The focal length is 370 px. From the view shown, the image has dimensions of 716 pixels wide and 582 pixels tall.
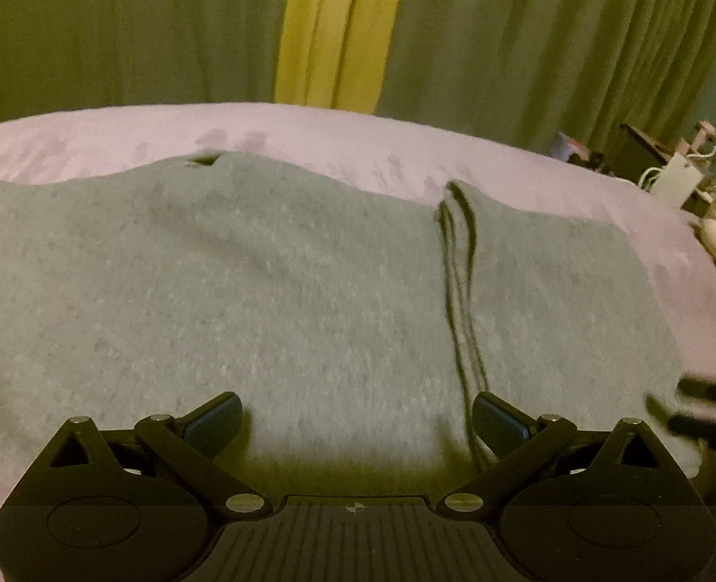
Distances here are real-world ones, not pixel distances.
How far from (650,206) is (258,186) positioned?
0.638 meters

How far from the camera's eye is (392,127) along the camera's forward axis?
1.394 feet

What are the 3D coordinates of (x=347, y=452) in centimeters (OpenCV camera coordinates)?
(-0.5, 7.7, 16.7)

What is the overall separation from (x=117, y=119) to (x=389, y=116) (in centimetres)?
89.9

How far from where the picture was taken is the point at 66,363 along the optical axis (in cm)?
15.8

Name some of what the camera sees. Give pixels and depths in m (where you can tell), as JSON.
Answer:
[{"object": "cluttered nightstand", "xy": [671, 161]}, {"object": "bed", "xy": [333, 136], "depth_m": 0.377}, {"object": "yellow strip", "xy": [336, 37], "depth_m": 0.854}]

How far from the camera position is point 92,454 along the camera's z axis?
2.50 inches

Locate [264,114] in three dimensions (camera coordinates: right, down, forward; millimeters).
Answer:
(-107, -203, 384)

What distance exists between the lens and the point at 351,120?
1.368 feet

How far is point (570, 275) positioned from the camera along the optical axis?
0.257 meters

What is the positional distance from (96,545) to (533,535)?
74mm

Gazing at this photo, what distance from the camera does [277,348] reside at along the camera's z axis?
196 millimetres

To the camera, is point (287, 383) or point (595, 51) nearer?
point (287, 383)

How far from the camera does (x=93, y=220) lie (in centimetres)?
21.8

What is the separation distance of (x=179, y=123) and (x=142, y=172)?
0.472 feet

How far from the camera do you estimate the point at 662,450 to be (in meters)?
0.063

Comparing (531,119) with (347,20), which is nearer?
(347,20)

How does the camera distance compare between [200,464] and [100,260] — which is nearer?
[200,464]
